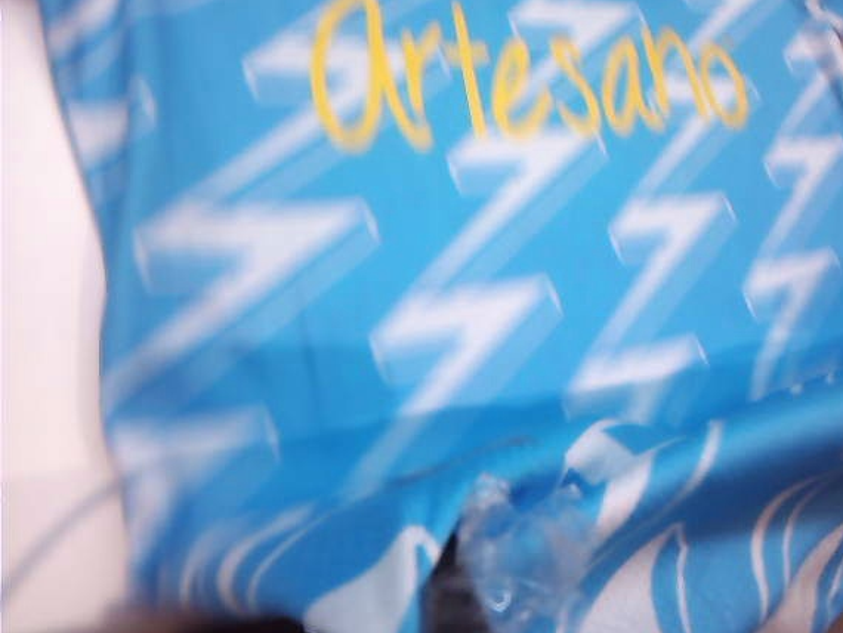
the jersey @ (488, 222) forward distance from tips along the gripper's pointing direction - 223 millimetres
hand lateral shift for the jersey @ (488, 222) - right 8 millimetres
